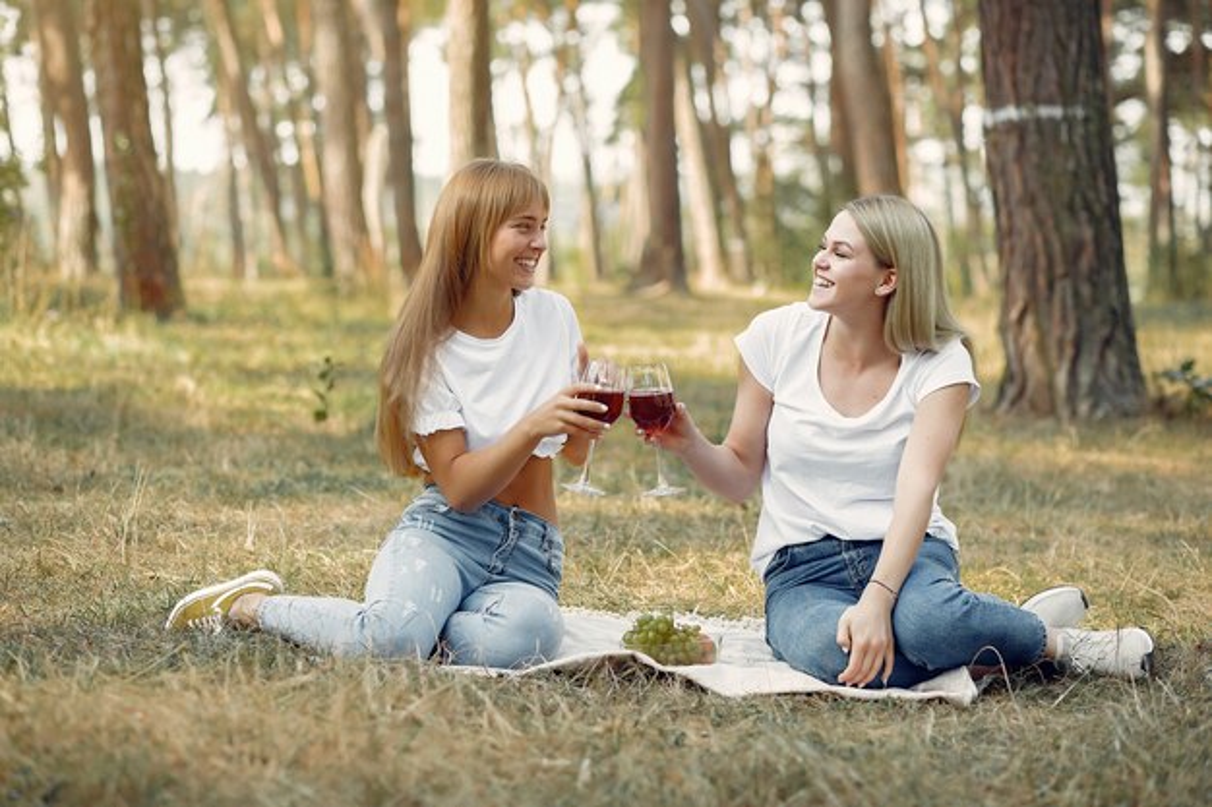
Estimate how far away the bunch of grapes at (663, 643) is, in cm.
386.7
